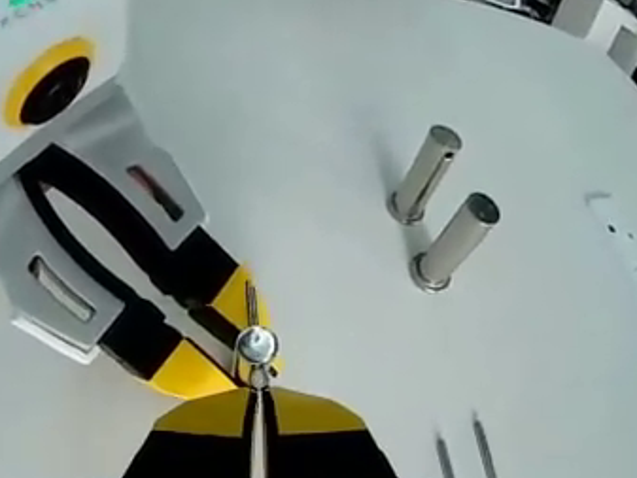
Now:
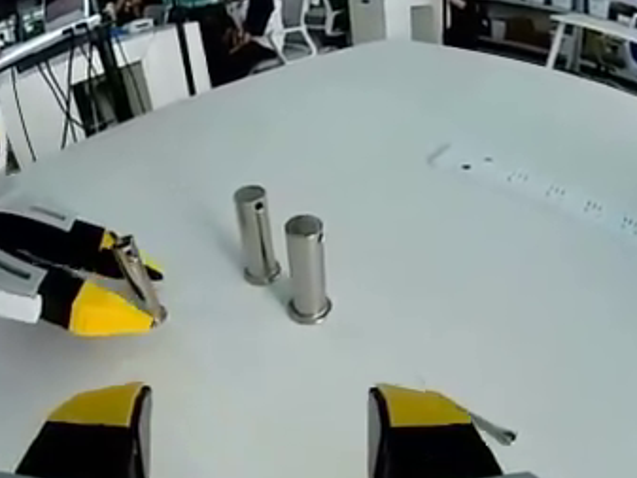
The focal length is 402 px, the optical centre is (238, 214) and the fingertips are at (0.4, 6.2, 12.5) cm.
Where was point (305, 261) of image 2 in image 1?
[462, 238]
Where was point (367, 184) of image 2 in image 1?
[530, 182]
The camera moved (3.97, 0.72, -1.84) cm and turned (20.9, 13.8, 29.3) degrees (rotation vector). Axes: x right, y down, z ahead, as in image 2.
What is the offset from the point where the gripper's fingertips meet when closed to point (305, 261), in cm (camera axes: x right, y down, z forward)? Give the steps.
Match in image 1: (462, 238)
Lens distortion: too large to triangulate
Depth by eye ~ 20.6 cm
Right of the camera = (x - centre x) * depth / focal length = (305 - 238) * 20.6 / 402 = 3.4 cm
Down from the camera = (y - centre y) * depth / focal length = (261 - 214) * 20.6 / 402 = 2.4 cm
Offset = (right, down, depth) - fingertips = (3.4, 2.4, 20.6) - (0.4, 6.2, 12.5) = (3.0, -3.8, 8.1) cm
Between the fingers? no
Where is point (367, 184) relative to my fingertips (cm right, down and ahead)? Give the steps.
Match in image 1: (530, 182)
Lens distortion: too large to triangulate
Depth by eye ~ 35.0 cm
Right of the camera ~ 11.7 cm
Down from the camera ~ -2.8 cm
Offset = (right, down, depth) - fingertips = (11.7, -2.8, 35.0) - (0.4, 6.2, 12.5) = (11.3, -9.0, 22.5) cm
Between the fingers? no
